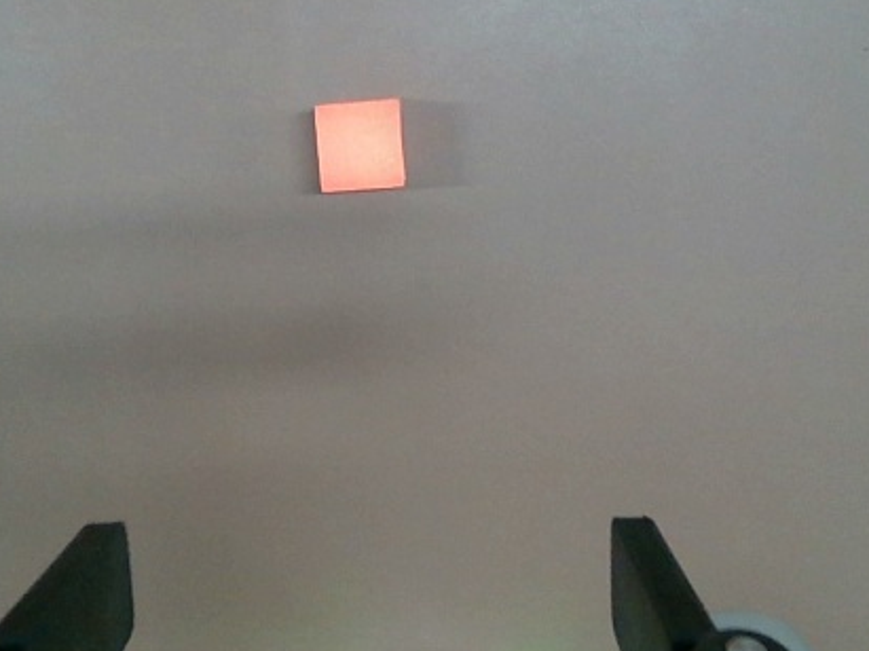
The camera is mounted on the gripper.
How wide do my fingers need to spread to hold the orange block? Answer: Around 61 mm
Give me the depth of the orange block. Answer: Around 585 mm
